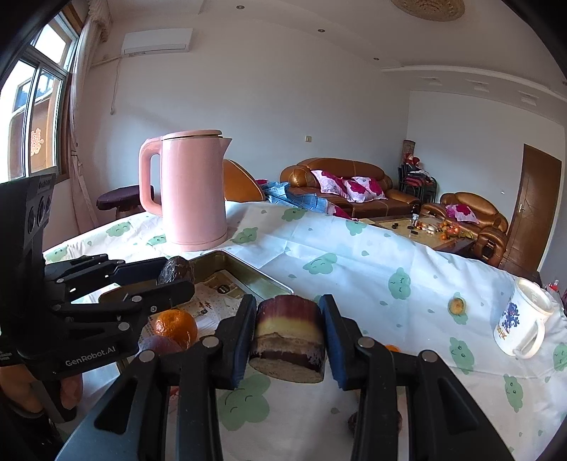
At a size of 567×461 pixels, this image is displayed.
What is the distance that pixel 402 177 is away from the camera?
3612 millimetres

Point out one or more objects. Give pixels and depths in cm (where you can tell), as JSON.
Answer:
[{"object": "tin", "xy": [247, 276], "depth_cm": 29.4}, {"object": "small yellow fruit", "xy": [456, 304], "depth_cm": 26.3}, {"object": "white mug", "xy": [524, 327]}]

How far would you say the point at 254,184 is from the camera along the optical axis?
1.364 metres

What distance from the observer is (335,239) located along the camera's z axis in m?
0.411

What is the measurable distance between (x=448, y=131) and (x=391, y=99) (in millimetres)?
1285

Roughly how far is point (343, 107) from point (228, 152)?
1.931 meters

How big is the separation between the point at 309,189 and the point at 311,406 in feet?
7.779

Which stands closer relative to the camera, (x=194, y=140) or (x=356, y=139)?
(x=194, y=140)

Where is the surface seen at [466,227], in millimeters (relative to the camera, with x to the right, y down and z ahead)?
(2427, -221, 2175)

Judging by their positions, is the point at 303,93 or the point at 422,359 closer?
the point at 422,359

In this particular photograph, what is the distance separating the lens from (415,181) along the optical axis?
3308 millimetres

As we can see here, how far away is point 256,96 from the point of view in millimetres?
2198

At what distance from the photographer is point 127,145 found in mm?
1700

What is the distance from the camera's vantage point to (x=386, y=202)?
2.793 meters

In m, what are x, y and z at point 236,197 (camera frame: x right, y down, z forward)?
(-0.303, -0.284, 1.277)

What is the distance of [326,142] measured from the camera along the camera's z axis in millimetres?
2932

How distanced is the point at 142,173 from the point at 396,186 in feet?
14.590

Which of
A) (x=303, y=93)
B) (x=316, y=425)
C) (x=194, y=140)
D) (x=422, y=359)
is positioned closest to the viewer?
(x=422, y=359)
